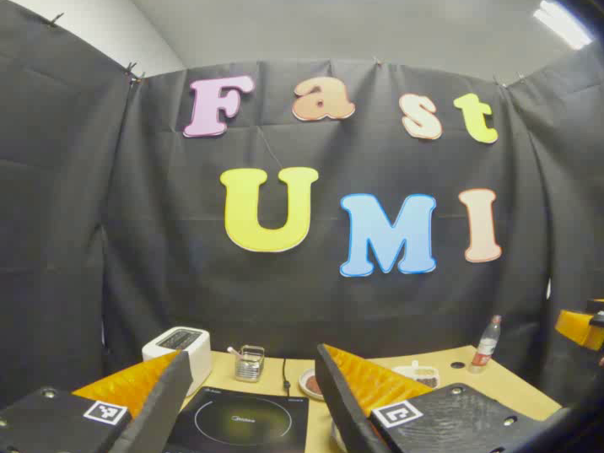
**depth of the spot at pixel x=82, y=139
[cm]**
About 70.8 cm.

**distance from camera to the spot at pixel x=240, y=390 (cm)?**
About 62.3 cm.

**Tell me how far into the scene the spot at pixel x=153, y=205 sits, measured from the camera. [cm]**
About 90.2 cm.

